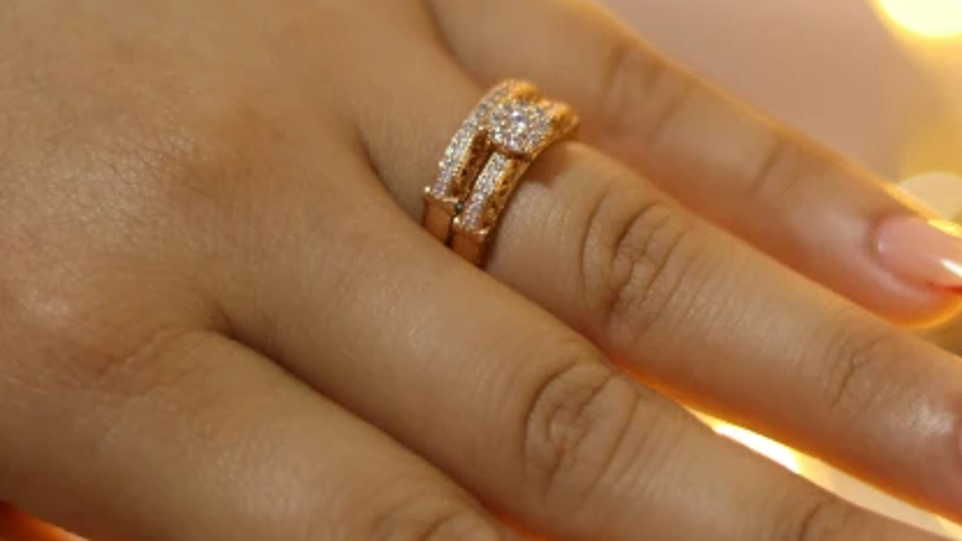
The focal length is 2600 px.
the gold ring near (x=491, y=162) depth - 24.2 cm
